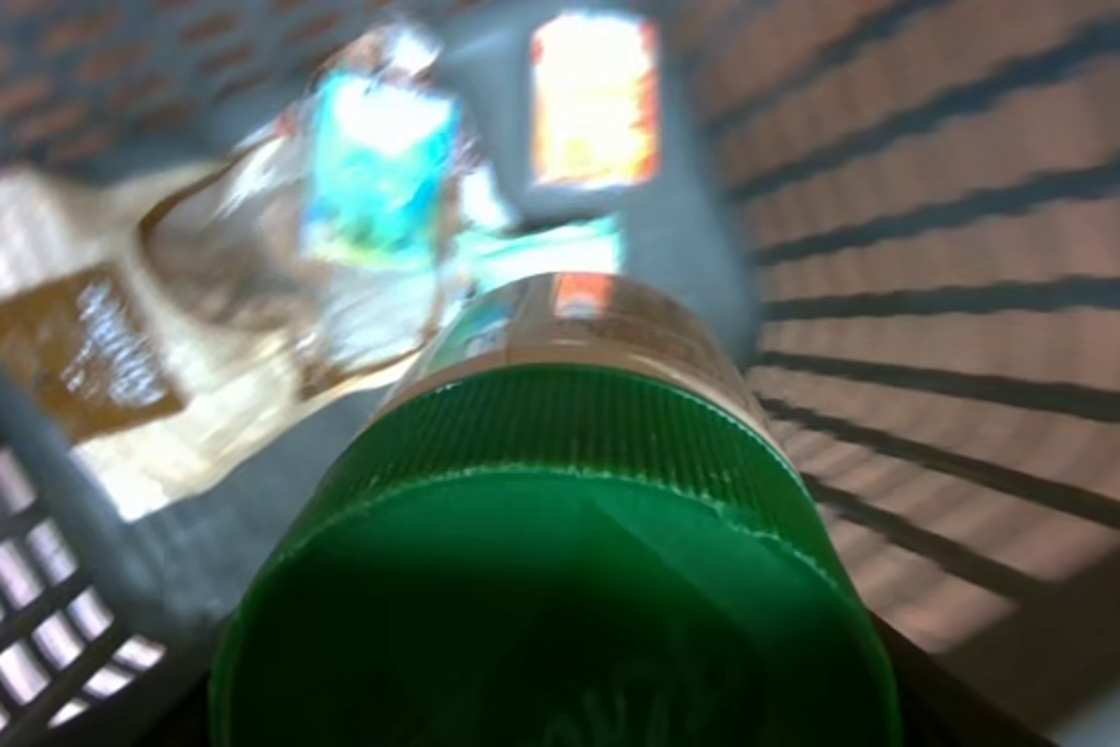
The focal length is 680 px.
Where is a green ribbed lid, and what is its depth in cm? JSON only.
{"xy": [550, 579], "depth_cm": 6.8}
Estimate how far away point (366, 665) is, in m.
0.070
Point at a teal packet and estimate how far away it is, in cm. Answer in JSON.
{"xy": [384, 123], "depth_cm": 26.9}
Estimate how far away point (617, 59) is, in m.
0.326
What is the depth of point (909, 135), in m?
0.244
